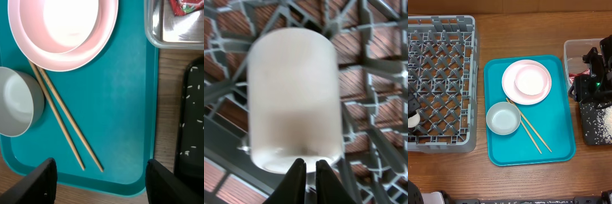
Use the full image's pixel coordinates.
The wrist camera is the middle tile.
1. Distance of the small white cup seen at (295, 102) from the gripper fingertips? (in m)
0.04 m
